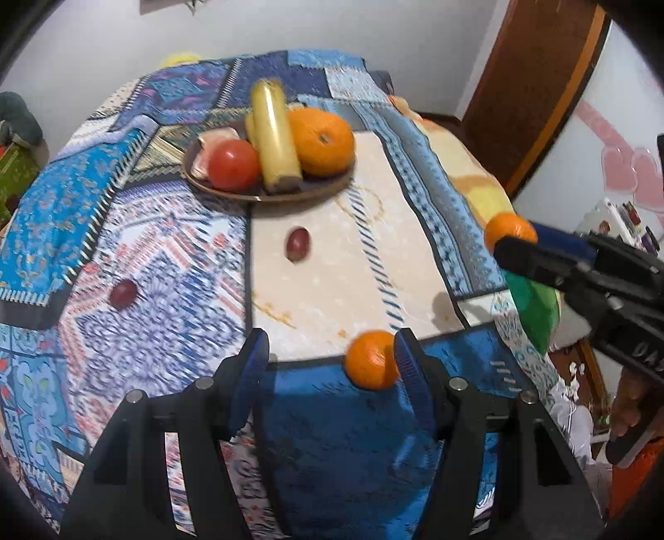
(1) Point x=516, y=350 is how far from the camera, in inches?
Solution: 7 inches
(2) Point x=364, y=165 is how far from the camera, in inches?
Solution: 11 inches
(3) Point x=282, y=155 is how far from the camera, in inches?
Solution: 8 inches
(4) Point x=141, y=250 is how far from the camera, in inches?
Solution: 7 inches
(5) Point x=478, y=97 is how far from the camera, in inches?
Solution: 59 inches
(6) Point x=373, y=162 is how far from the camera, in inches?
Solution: 11 inches
